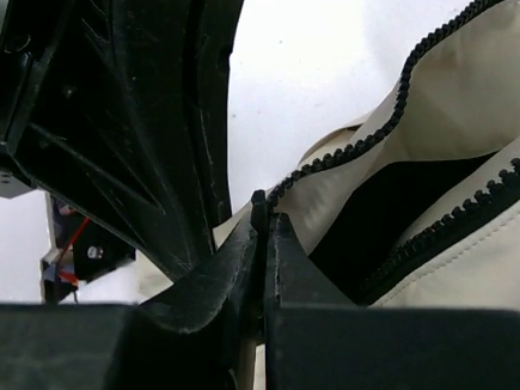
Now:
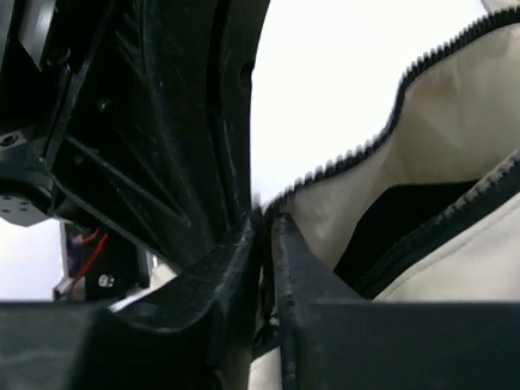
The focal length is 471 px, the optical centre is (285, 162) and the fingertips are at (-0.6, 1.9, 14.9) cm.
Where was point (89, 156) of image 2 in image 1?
[54, 143]
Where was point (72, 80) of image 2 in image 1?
[34, 66]
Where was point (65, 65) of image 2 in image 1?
[25, 51]
